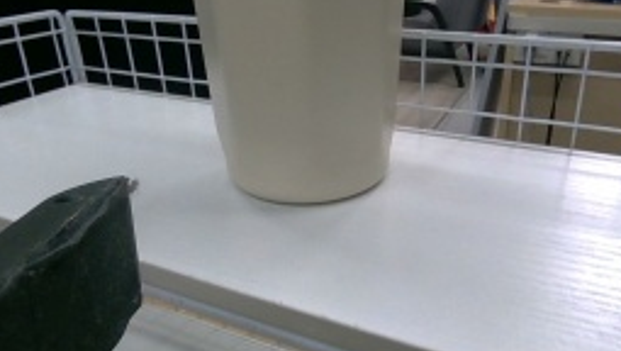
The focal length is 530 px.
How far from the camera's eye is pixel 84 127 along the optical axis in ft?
1.001

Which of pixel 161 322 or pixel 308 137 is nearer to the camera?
pixel 308 137

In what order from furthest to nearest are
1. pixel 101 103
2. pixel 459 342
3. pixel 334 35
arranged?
pixel 101 103
pixel 334 35
pixel 459 342

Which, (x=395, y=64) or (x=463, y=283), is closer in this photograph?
(x=463, y=283)

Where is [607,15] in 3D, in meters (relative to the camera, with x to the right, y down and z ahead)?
(0.743, -0.399, 1.256)

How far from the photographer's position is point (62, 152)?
274mm

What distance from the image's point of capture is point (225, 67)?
0.193 m

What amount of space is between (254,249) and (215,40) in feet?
0.250

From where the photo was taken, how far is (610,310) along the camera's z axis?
14.2 centimetres

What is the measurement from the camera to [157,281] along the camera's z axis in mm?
180

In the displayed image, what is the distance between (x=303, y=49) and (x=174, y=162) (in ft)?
0.346

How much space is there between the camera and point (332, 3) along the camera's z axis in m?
0.170

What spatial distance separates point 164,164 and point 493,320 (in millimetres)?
166

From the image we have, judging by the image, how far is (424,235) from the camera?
0.183m

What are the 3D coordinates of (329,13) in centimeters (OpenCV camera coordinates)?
(0.7, -5.3, 17.2)

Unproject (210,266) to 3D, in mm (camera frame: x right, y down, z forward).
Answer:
(-32, 29, 174)

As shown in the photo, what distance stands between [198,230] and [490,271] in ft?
0.337

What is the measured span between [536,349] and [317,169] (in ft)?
0.321

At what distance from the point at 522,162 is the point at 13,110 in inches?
11.93

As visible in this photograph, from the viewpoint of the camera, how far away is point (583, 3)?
4.427 feet

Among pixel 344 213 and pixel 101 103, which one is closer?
pixel 344 213

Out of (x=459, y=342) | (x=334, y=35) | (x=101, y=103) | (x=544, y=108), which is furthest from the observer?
(x=544, y=108)

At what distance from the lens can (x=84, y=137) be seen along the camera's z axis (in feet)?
0.956
